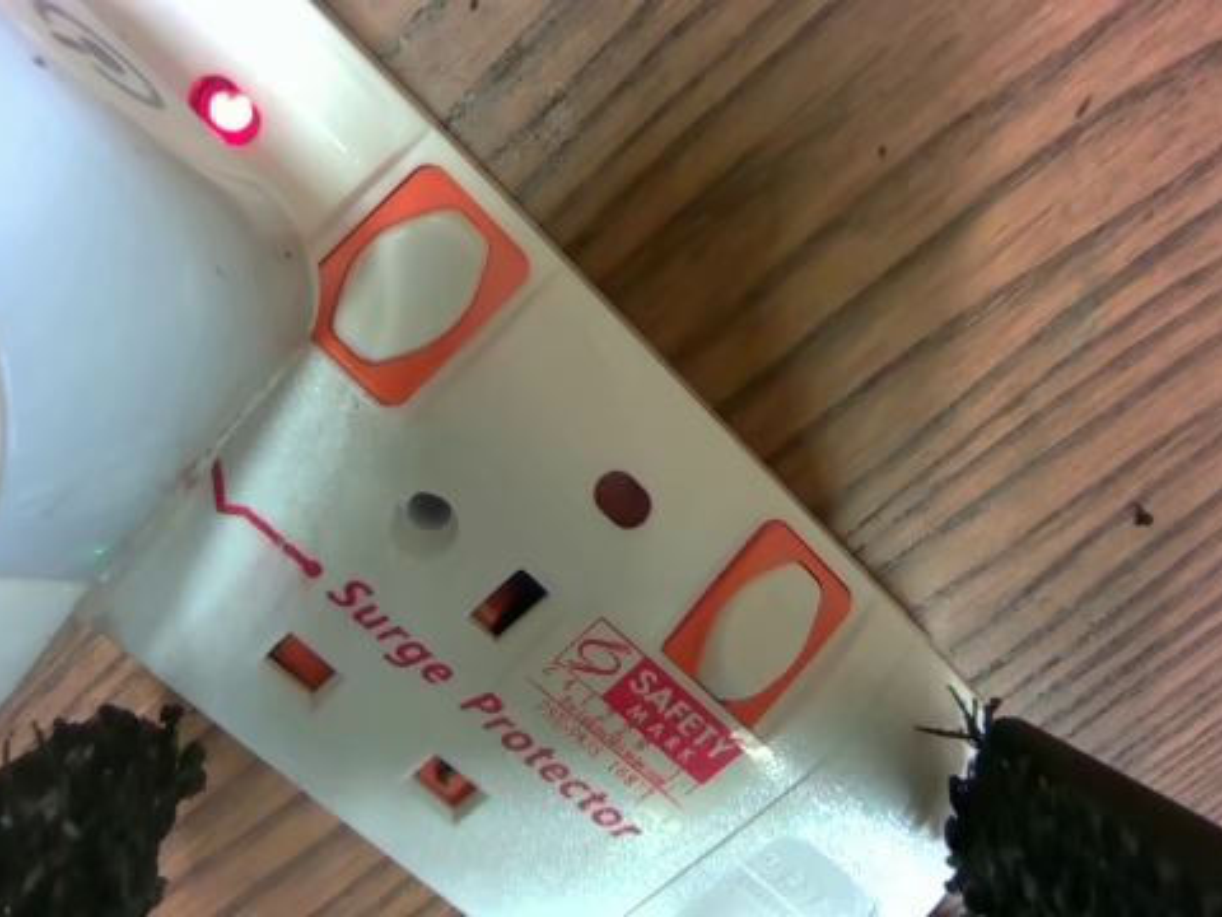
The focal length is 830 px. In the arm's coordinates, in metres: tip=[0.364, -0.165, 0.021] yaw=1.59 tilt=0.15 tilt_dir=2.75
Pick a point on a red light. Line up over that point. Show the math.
Red light: at (217, 100)
Spot straight below the gripper: (574, 753)
Error right in the picture ≈ -0.034 m
Error up in the picture ≈ 0.070 m
Picture right, in the arm's axes = (cos(yaw), sin(yaw)) = (cos(1.59), sin(1.59)) = (-0.019, 1.000)
Picture up, in the arm's axes = (-sin(yaw), cos(yaw)) = (-1.000, -0.019)
Move = error right × picture right + error up × picture up = -0.034 × (-0.019, 1.000) + 0.070 × (-1.000, -0.019) = (-0.069, -0.035) m
New position = tip + move = (0.364, -0.165) + (-0.069, -0.035) = (0.295, -0.200) m
Distance to move = √((-0.069)² + (-0.035)²) = 0.077 m
Already lined up (within 0.02 m)? 0.077 ≥ 0.02, so no
